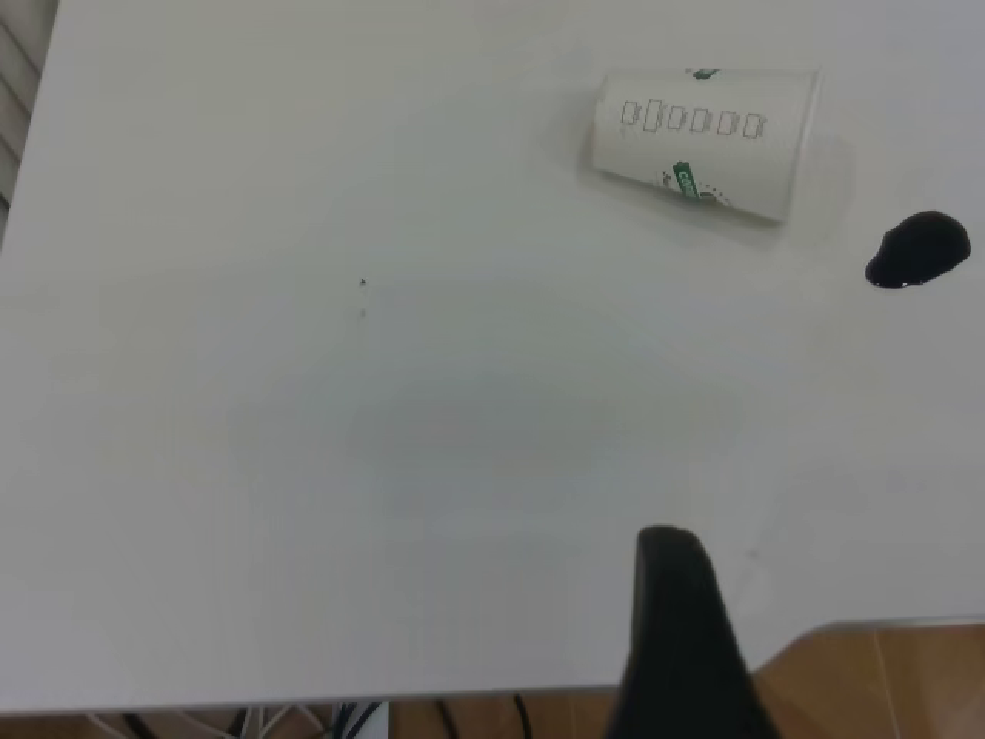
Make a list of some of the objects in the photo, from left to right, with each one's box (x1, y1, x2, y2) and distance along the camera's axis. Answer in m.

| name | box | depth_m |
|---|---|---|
| white paper cup | [593, 69, 820, 222] | 0.504 |
| black liquid spill | [865, 211, 971, 289] | 0.546 |

